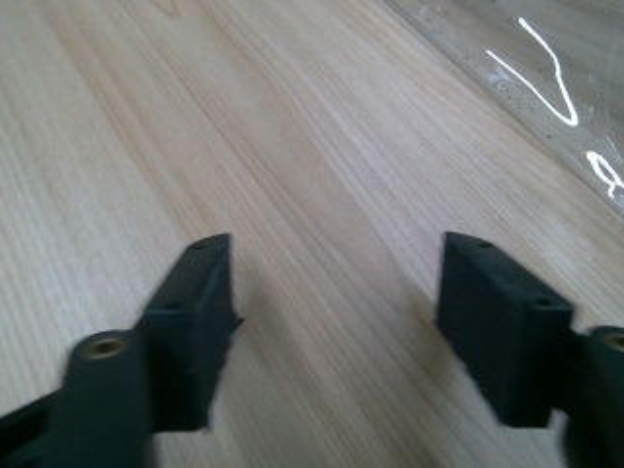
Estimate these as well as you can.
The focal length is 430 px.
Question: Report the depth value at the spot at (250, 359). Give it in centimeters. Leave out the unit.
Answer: 10.1

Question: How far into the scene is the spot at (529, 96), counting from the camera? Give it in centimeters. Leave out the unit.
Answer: 14.1

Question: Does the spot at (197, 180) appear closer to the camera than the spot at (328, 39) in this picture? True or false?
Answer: True.

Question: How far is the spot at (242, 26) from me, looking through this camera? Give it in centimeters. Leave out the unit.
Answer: 15.5

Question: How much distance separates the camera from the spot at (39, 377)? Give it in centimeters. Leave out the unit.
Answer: 9.7

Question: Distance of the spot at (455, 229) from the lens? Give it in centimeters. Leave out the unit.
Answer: 11.8

